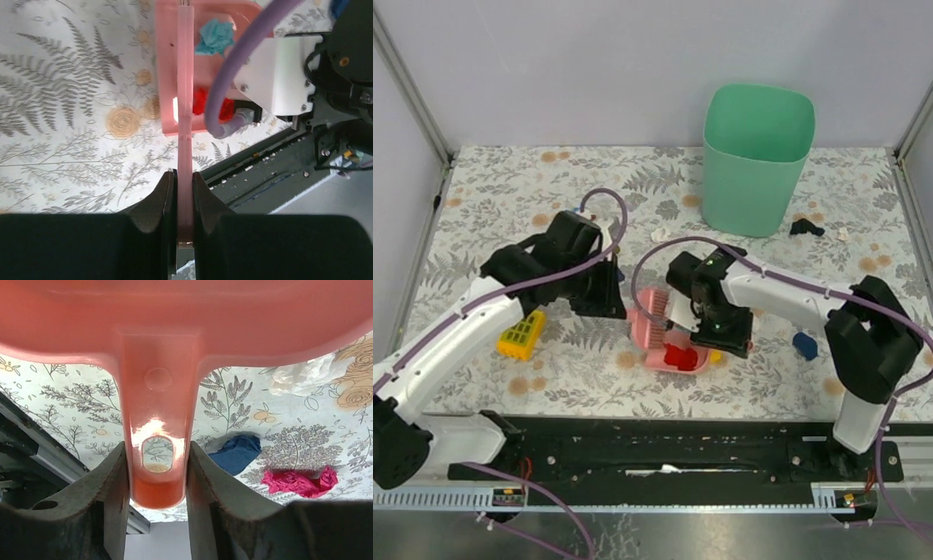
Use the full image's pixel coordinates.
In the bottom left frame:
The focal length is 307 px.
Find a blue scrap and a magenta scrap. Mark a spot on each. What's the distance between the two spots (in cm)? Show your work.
Blue scrap: pixel (236, 452), depth ~ 25.5 cm
Magenta scrap: pixel (299, 481), depth ~ 32.9 cm
Offset across the image ~ 9.8 cm
Depth offset = 32.9 - 25.5 = 7.4 cm
Distance = sqrt(offset across the image**2 + depth offset**2) = sqrt(9.8**2 + 7.4**2) = 12.3 cm
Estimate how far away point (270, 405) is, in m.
0.225
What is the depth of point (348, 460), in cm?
30.8
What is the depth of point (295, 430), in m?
0.257
